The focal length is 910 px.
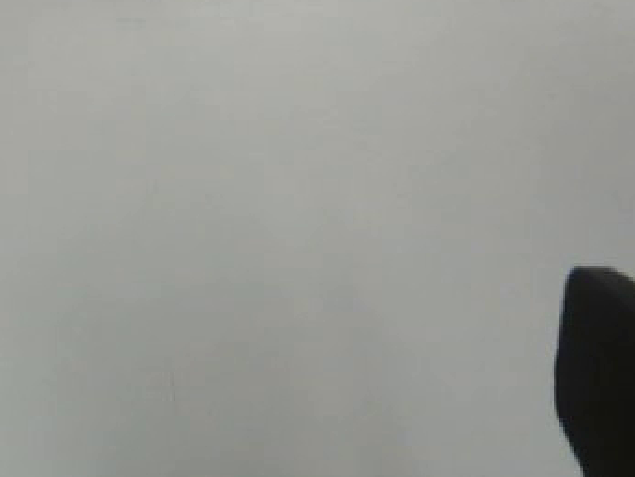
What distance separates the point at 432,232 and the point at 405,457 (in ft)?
0.36

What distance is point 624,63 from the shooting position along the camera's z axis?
0.52 meters

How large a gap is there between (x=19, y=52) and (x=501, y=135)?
0.26 metres

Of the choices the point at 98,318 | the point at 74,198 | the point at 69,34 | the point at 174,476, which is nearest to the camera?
the point at 174,476

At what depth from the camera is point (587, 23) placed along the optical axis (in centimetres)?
53.8

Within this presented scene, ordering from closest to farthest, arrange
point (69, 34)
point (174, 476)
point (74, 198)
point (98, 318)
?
point (174, 476) → point (98, 318) → point (74, 198) → point (69, 34)

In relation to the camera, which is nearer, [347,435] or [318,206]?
[347,435]

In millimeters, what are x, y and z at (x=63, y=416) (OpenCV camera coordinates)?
(-102, 71, 372)

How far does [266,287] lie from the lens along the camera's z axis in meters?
0.42

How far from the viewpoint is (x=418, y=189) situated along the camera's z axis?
1.502 feet

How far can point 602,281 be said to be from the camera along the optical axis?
0.12 metres

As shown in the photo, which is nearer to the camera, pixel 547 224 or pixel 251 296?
pixel 251 296

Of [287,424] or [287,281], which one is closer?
[287,424]

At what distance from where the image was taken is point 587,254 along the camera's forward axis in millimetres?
449

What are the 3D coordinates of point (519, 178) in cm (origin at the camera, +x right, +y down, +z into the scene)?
(10.1, -3.1, 46.9)

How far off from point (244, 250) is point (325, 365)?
0.214 ft

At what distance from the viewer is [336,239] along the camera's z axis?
1.432ft

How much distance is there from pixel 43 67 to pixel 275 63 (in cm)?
12.6

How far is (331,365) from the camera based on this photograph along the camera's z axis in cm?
40.1

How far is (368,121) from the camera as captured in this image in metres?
0.48

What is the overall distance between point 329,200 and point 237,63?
10.0 cm

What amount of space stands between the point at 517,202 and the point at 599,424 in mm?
350

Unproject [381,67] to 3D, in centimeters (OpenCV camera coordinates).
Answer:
(3.6, -9.4, 50.1)
